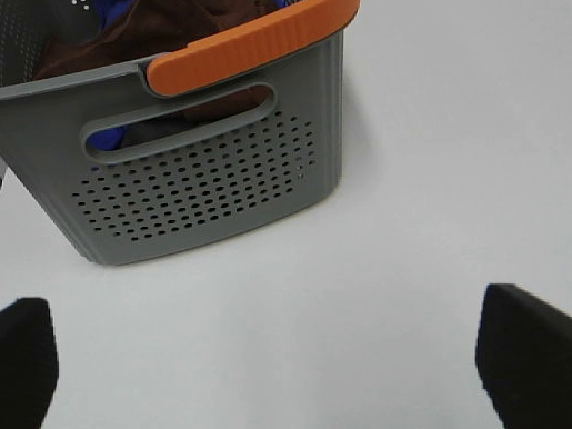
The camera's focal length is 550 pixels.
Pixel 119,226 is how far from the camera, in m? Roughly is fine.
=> 0.39 m
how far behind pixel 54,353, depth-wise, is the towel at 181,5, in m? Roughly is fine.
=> 0.35 m
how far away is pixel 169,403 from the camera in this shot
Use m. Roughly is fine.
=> 0.37 m
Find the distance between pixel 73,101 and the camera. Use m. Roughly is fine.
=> 0.30 m
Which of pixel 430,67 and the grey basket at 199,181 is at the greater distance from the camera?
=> pixel 430,67
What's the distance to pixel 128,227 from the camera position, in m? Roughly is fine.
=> 0.40 m
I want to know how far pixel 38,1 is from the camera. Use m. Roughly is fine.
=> 0.56 m
